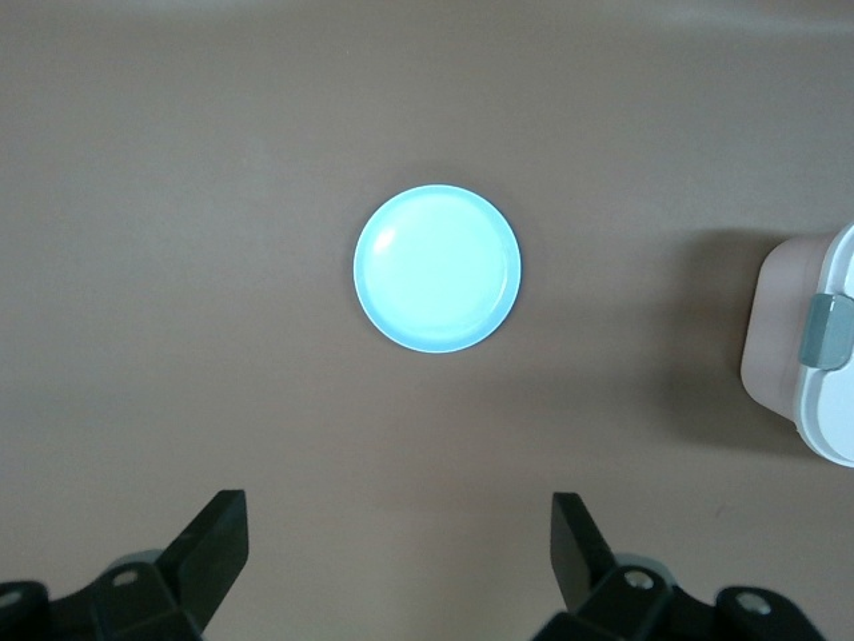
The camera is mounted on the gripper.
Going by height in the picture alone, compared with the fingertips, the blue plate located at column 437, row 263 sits higher.
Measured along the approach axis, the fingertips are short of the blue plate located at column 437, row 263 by 17.1 inches.
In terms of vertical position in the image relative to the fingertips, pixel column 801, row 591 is further down.
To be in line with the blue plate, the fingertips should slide 0.6 inches right.
